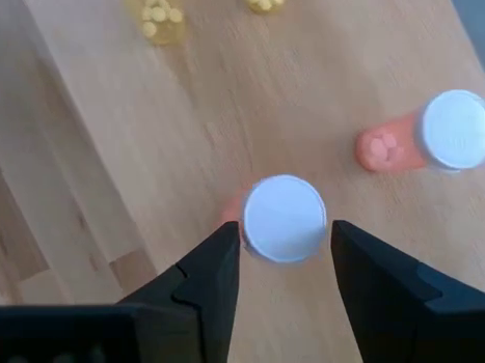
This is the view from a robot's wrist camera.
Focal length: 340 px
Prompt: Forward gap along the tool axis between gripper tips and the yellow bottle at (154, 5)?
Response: About 8.4 centimetres.

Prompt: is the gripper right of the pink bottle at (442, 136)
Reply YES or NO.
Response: NO.

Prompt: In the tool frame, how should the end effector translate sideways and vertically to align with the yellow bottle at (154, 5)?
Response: Left 6.1 centimetres; up 7.6 centimetres.

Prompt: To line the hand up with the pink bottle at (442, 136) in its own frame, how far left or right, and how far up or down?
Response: Right 4.9 centimetres; up 3.0 centimetres.

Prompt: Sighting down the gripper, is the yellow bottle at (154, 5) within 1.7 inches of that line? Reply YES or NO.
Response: NO.

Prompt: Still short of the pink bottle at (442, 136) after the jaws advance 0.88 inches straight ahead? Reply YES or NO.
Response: NO.

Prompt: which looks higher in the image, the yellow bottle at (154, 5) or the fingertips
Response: The yellow bottle at (154, 5).

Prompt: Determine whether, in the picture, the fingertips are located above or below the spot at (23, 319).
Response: Above.

